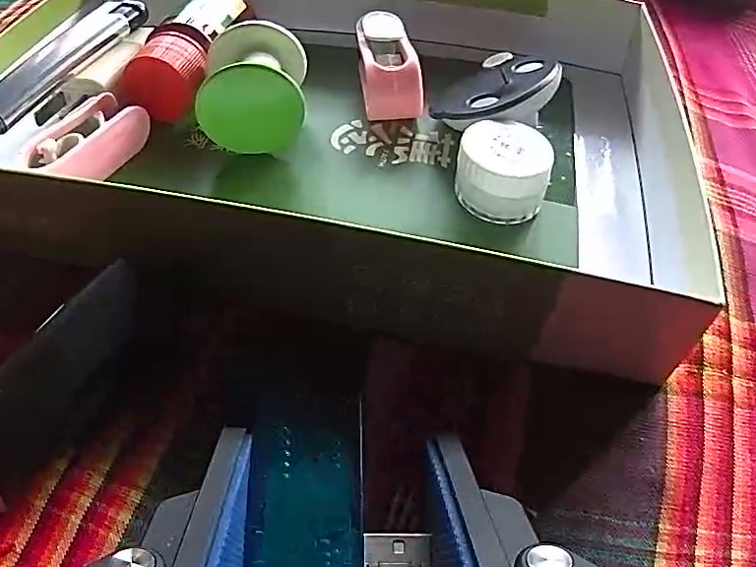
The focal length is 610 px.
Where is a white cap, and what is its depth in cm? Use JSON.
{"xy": [502, 160], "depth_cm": 15.9}
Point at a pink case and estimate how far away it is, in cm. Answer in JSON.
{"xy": [108, 134], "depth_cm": 17.8}
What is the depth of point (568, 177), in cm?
18.2
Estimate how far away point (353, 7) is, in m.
0.227
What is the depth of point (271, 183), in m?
0.183
